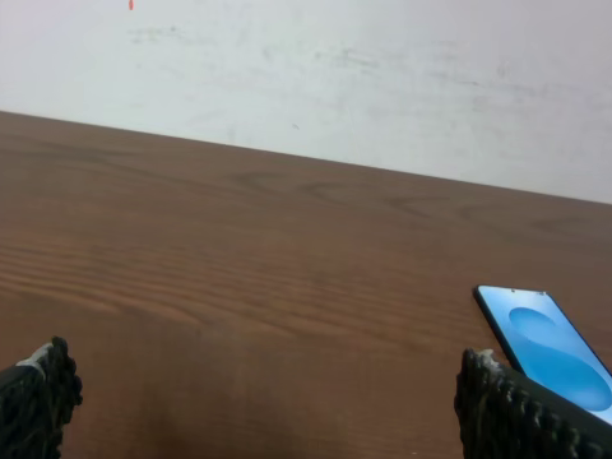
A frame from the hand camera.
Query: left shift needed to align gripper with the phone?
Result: Nope.
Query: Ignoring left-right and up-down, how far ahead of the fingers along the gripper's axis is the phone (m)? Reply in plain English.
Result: The phone is 0.18m ahead.
